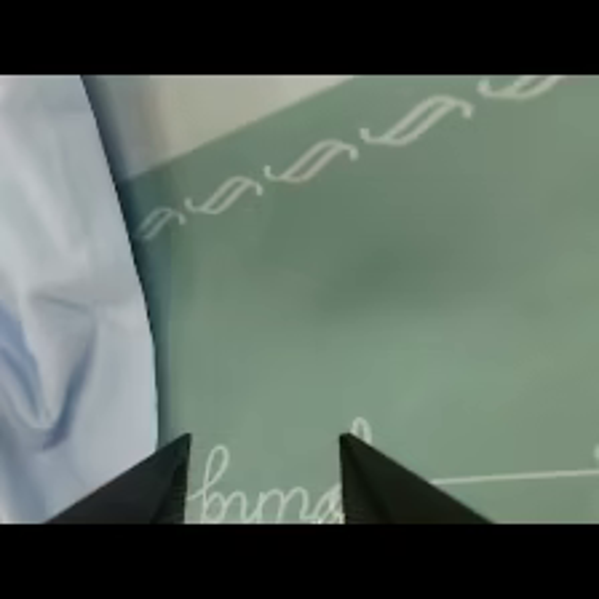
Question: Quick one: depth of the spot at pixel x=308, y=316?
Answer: Its depth is about 22.2 centimeters.

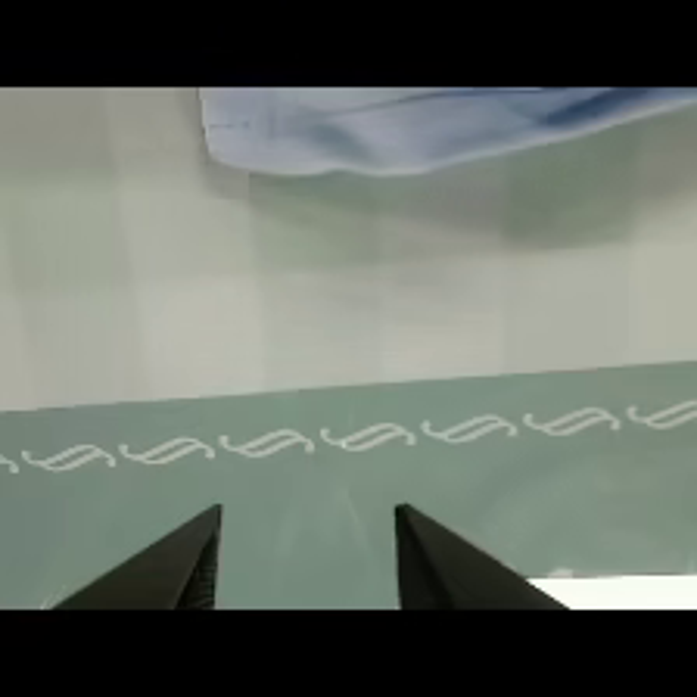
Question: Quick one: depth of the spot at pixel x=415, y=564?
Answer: Its depth is about 17.4 centimeters.

